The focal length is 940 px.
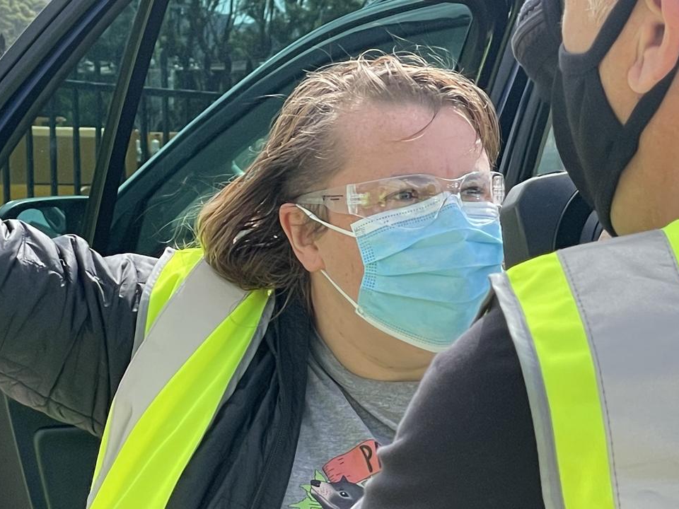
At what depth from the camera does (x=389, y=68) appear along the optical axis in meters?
1.84

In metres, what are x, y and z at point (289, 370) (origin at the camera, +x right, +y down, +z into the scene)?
(-0.09, 0.20, 1.65)

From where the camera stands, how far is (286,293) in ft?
5.92

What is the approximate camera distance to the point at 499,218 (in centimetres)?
182

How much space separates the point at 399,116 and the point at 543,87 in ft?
2.17

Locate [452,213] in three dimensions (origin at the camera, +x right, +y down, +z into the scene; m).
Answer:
(0.21, -0.08, 1.72)

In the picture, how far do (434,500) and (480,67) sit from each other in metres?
1.68

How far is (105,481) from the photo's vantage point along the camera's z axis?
1550 millimetres

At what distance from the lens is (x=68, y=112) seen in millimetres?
2109

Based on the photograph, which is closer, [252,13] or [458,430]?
[458,430]

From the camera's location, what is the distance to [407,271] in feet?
5.61

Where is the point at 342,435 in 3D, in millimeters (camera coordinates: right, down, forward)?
(5, 307, 1586)

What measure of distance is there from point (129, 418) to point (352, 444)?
0.39m

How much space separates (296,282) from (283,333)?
0.43ft

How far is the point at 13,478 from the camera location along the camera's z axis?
2049mm

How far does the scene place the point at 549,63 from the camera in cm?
107

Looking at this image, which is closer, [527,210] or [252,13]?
[527,210]

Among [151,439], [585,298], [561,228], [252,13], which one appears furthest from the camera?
[252,13]

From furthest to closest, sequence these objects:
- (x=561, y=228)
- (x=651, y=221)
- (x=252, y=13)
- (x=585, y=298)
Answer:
(x=252, y=13), (x=561, y=228), (x=651, y=221), (x=585, y=298)

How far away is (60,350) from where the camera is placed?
1676 mm

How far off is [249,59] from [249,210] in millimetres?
504

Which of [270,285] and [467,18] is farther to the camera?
[467,18]

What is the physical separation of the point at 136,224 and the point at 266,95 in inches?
17.0
